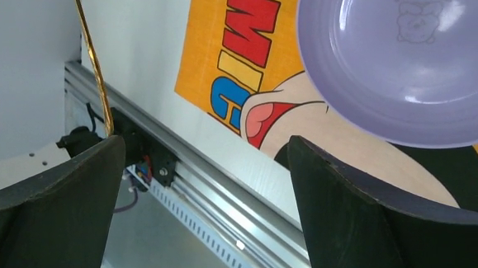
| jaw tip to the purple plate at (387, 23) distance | 213 millimetres |
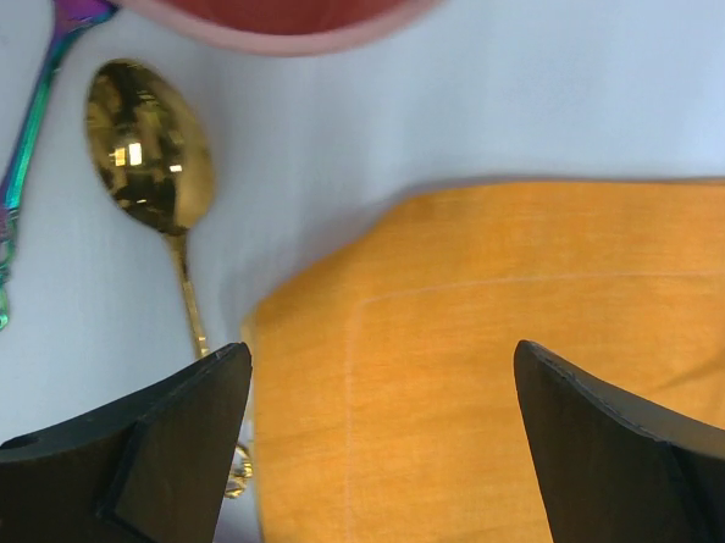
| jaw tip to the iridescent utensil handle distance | 159 millimetres |
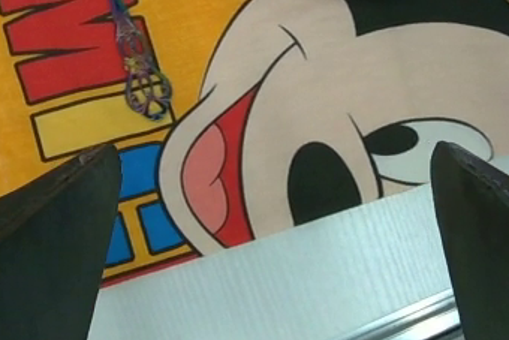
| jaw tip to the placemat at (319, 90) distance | 193 millimetres |
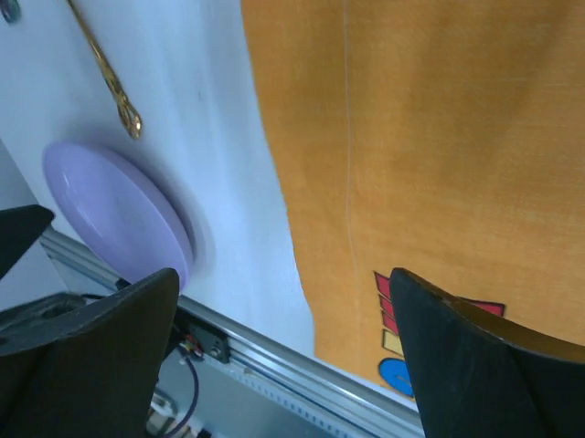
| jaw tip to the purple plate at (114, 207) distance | 332 millimetres |
